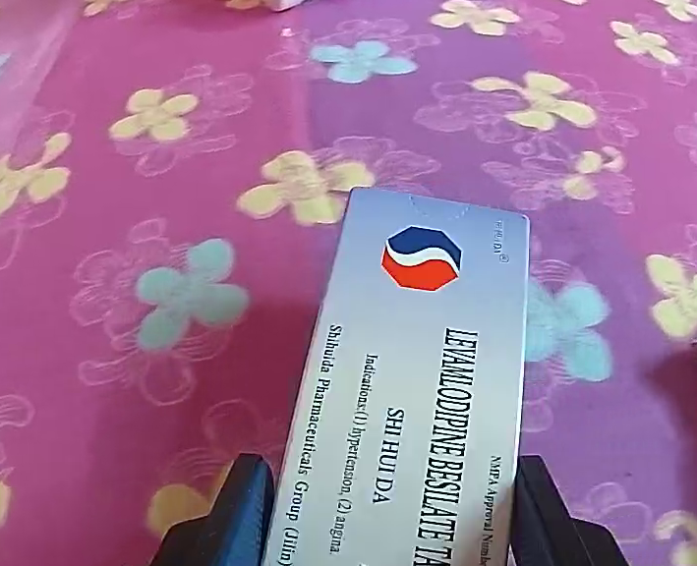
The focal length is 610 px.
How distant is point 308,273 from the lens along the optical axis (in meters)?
0.188

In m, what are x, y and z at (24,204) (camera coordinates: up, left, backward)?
(0.032, 0.126, -0.210)

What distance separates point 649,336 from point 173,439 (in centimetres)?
14.5

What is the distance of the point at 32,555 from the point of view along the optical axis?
5.34 inches

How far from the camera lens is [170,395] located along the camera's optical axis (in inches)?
6.46

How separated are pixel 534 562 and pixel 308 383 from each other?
0.056 meters

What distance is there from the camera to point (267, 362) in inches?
6.69

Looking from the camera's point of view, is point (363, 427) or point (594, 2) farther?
point (594, 2)

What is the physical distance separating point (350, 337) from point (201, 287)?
7.6 cm

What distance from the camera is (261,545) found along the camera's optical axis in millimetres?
103

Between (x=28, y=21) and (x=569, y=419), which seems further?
(x=28, y=21)

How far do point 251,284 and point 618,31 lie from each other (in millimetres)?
239

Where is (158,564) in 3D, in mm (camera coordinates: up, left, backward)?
(-42, 30, -82)

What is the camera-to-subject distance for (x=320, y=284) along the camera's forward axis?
18.5cm

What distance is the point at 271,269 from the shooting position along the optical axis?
189mm

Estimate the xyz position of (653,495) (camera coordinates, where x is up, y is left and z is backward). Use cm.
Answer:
(-5.7, -8.3, -14.3)

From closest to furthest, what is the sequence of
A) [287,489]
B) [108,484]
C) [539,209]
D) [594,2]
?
[287,489] < [108,484] < [539,209] < [594,2]

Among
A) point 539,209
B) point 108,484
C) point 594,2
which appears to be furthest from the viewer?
point 594,2

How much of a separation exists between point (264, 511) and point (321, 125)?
160 millimetres

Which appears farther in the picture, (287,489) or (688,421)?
(688,421)

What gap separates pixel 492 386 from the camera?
0.119 metres

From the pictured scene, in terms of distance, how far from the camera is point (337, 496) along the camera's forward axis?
10.7cm

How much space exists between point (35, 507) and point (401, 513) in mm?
106
